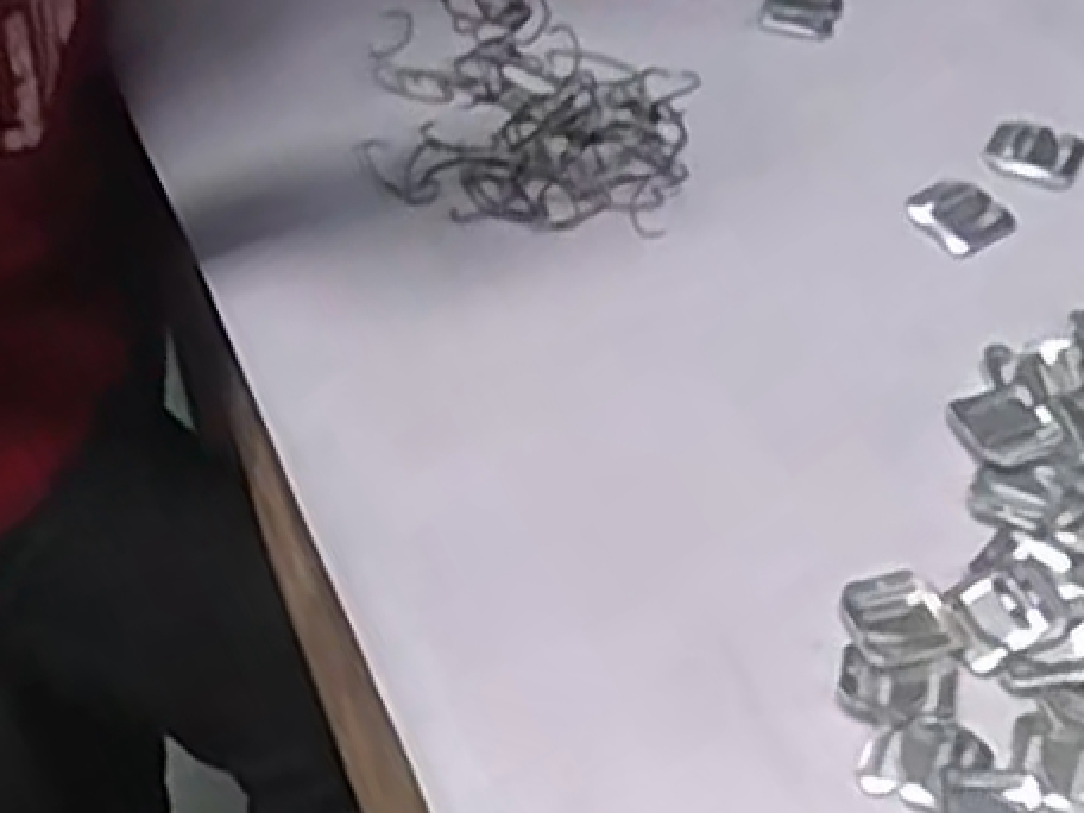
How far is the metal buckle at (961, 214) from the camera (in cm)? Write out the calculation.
Endpoints: (926, 187), (994, 244)
Physical span ≈ 3.3 cm
Span in the image = √((994 − 926)² + (244 − 187)²) = 89 px
Focal length ≈ 1610 px
Distance from the camera = focal length × physical span / span in the image = 1610 × 3.3 / 89 = 59.7 cm
